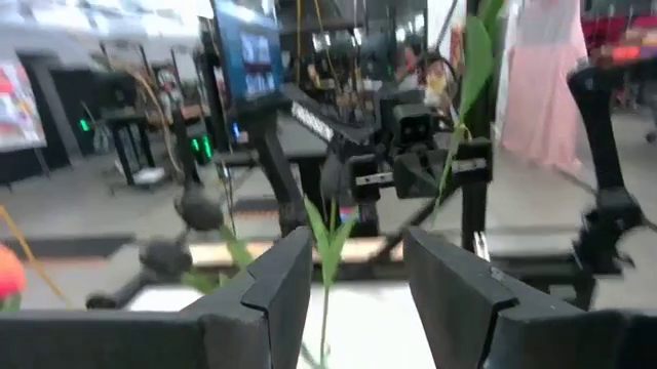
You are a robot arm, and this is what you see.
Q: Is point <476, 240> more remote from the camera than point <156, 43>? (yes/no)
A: No.
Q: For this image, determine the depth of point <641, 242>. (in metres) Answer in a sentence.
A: It's 2.10 meters away.
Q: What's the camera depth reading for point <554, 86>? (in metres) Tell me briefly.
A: Estimated at 3.28 meters.
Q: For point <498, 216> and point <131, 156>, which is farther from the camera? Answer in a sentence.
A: Point <131, 156> is further away.
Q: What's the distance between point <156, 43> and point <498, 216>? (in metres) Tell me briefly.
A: Around 5.22 meters.
